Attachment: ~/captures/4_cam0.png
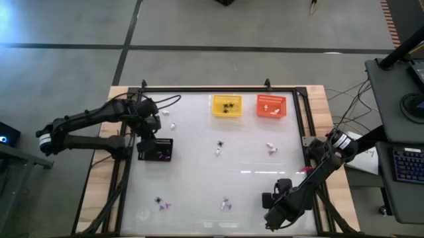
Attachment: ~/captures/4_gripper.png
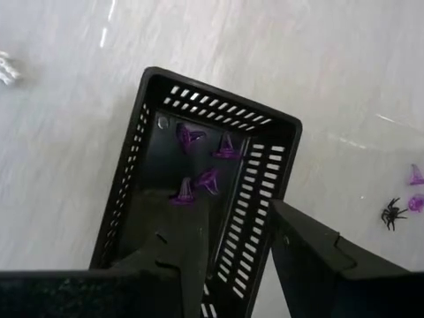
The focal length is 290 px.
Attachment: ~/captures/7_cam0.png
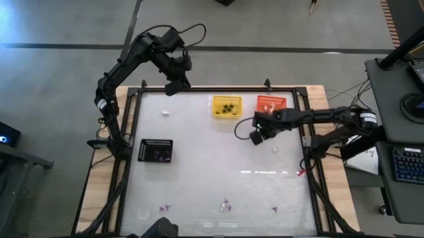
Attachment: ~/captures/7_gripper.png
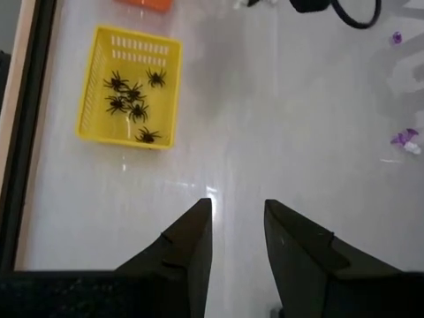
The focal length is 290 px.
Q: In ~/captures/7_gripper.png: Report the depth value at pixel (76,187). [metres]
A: 0.363 metres
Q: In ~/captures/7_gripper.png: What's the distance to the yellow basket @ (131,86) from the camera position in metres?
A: 0.407 metres
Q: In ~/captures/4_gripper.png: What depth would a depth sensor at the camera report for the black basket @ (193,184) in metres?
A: 0.231 metres
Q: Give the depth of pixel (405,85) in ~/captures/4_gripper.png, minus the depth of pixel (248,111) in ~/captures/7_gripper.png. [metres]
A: -0.154 metres
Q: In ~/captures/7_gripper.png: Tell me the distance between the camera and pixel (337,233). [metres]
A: 0.440 metres
